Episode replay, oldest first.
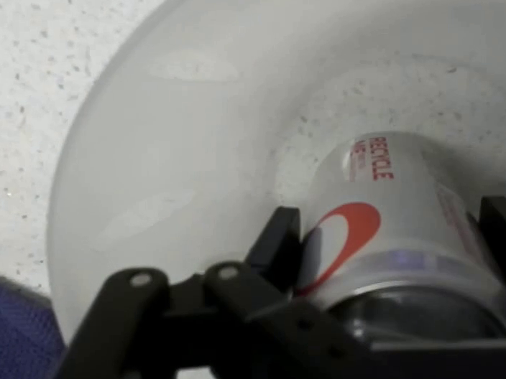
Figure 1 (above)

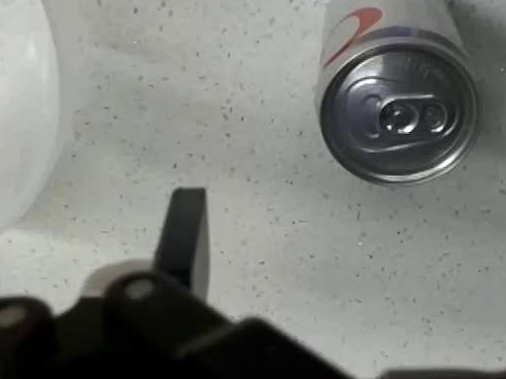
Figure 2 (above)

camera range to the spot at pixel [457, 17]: 0.321 meters
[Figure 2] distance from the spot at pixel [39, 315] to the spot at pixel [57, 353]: 0.006 meters
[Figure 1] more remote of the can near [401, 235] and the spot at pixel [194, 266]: the spot at pixel [194, 266]
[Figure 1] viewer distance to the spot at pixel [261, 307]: 0.107 meters
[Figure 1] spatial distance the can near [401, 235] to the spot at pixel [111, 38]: 0.139 meters
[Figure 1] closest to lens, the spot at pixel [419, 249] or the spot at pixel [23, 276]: the spot at pixel [419, 249]
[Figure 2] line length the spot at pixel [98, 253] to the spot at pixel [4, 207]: 0.098 meters
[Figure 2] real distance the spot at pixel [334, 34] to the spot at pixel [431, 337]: 0.214 meters
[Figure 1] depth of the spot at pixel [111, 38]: 0.205 meters
